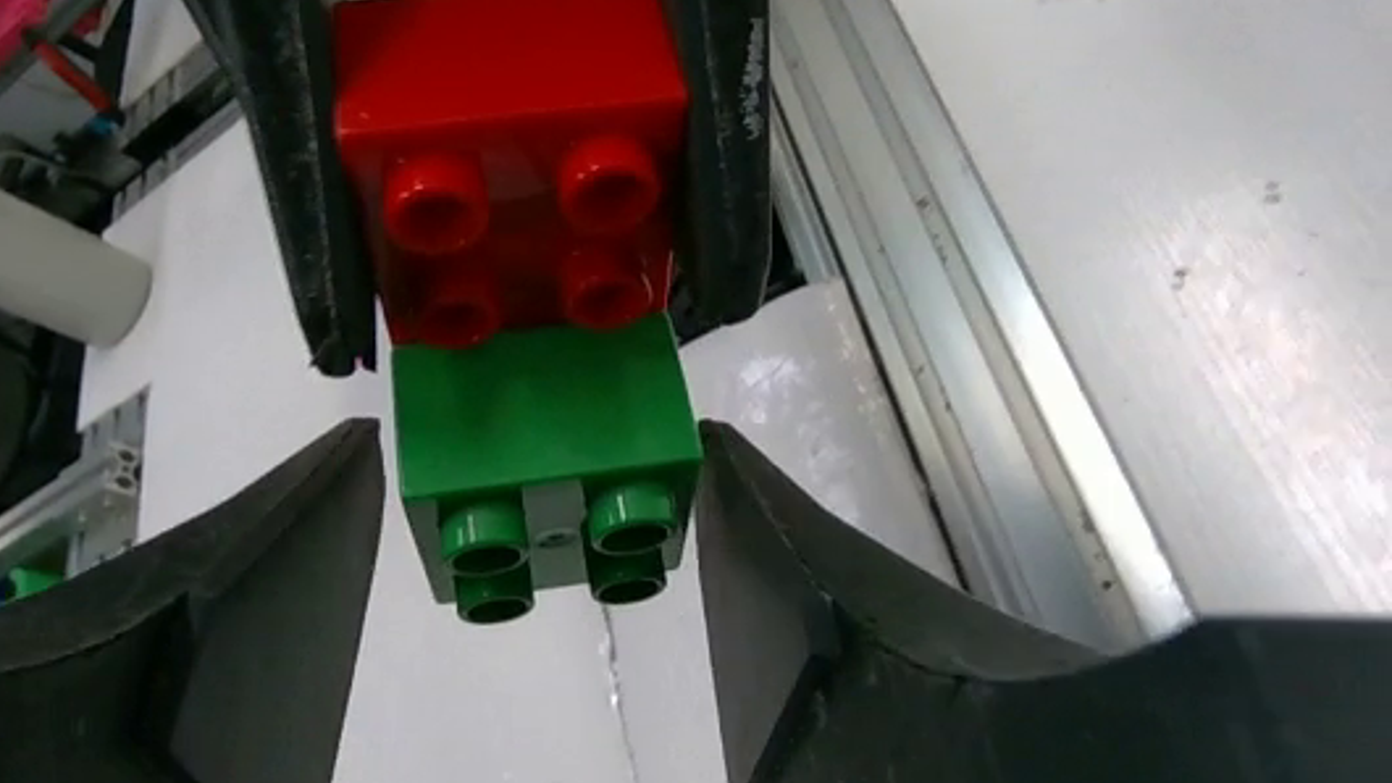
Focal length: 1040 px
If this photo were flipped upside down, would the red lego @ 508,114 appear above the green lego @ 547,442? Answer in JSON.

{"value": "no"}

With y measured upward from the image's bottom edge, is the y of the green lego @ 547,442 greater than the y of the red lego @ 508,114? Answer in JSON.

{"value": "no"}

